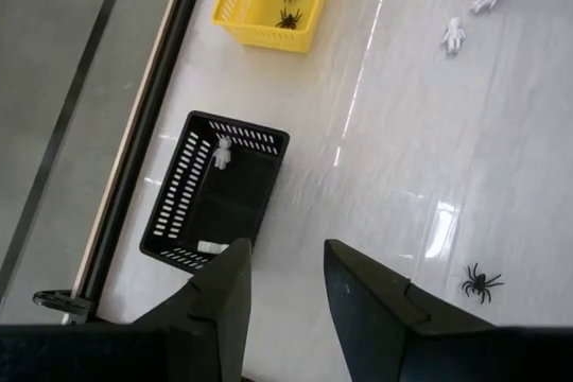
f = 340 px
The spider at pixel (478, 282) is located 279 mm from the end effector's fingertips.
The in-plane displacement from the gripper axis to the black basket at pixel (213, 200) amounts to 60 mm left and 82 mm down.
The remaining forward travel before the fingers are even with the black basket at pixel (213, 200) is 263 mm.
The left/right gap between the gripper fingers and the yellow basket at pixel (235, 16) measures 38 mm left.
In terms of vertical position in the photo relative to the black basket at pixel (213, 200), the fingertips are further down.
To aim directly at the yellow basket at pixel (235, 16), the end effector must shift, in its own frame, up.
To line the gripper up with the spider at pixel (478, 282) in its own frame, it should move 188 mm right and 124 mm down.
